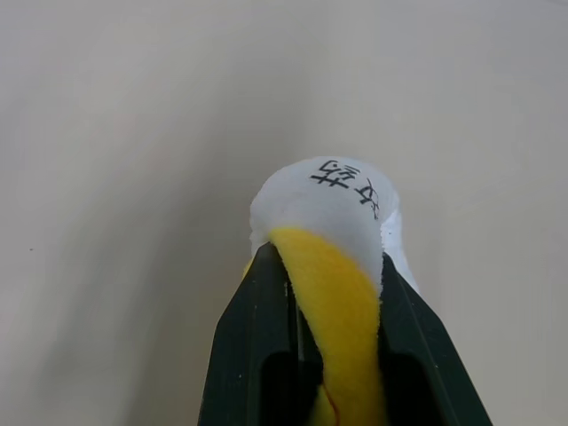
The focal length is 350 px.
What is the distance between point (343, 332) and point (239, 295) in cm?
2.3

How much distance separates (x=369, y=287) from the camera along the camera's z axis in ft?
0.206

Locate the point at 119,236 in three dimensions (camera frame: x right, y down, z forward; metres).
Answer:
(-0.055, 0.008, 0.119)

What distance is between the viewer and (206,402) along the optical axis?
0.052 meters

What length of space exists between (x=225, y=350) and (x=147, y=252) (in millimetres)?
71

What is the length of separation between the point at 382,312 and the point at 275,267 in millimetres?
23

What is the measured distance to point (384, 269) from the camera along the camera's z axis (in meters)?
0.074

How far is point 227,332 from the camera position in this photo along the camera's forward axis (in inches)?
2.40

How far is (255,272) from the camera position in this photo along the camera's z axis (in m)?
0.075

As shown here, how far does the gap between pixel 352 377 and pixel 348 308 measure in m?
0.011

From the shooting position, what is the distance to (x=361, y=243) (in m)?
0.067

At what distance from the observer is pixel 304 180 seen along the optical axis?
0.087 meters

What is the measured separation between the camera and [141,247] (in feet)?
0.391

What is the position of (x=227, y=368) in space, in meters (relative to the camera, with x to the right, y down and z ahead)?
(-0.008, 0.025, 0.055)

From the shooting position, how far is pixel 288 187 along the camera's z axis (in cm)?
8.8

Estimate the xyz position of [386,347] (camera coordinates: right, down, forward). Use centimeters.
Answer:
(1.7, 2.2, 5.7)

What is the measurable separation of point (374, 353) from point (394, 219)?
6.7 cm
